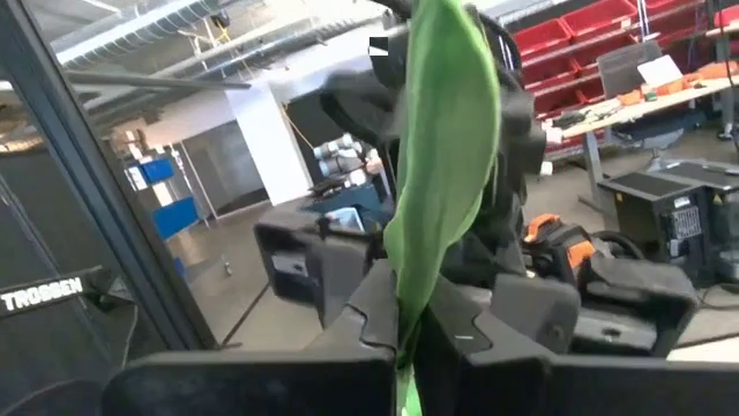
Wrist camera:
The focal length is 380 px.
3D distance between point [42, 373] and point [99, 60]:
330 cm.
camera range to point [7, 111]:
381 cm.
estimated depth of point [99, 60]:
375 cm.
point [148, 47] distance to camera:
399 cm.
